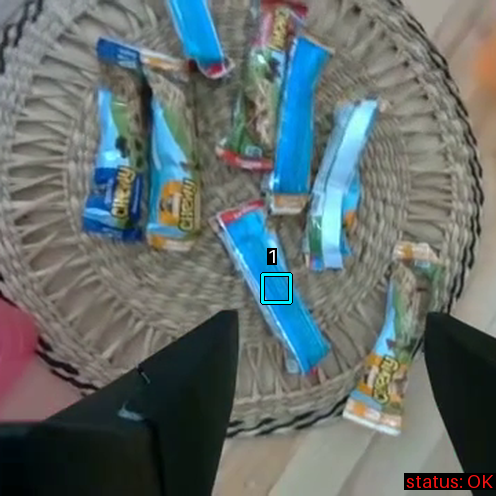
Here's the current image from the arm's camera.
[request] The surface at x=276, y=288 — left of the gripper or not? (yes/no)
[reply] yes
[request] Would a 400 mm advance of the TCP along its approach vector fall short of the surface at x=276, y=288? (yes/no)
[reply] no
